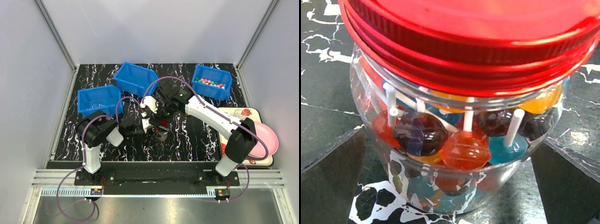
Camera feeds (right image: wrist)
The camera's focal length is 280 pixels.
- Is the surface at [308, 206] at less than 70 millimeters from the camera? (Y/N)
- N
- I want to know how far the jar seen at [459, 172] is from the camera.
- Roughly 9.5 centimeters.
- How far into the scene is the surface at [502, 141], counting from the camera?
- Somewhere near 8.5 centimeters.
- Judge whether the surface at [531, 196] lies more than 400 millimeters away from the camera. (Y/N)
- N
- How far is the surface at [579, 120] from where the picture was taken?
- Approximately 19.5 centimeters.
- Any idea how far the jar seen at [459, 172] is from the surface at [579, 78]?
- 15.8 centimeters
